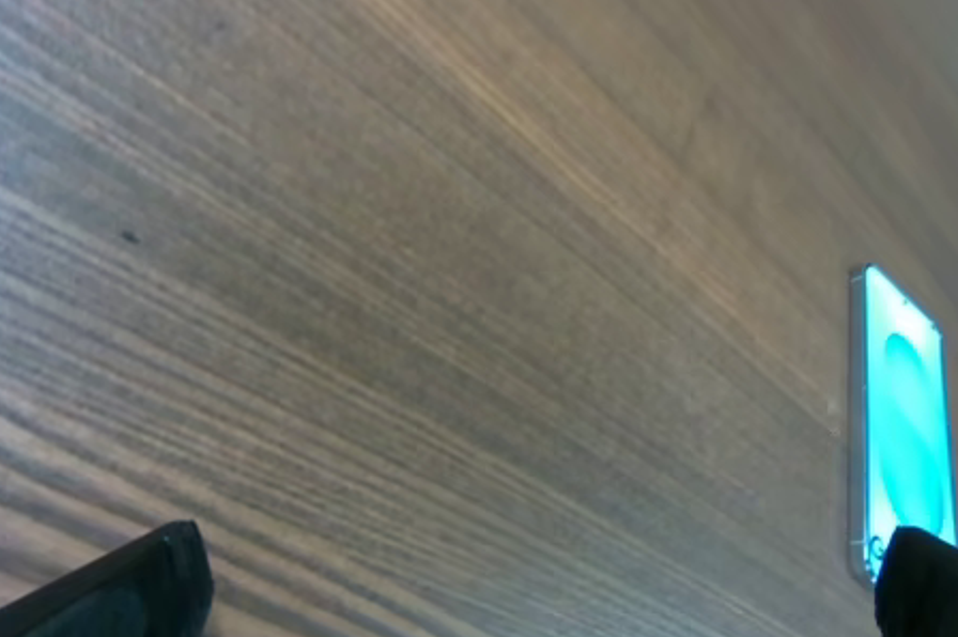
(1) Please estimate how far the small rectangular cyan-screened smartphone at pixel [903, 492] lies ahead of the gripper tips along its pointing axis.
Options: 15 cm | 10 cm | 20 cm | 7 cm
Solution: 15 cm
(2) How far across, left or right, is the small rectangular cyan-screened smartphone at pixel [903, 492] from the jaws?
Options: 14 cm right | 14 cm left
Solution: 14 cm right
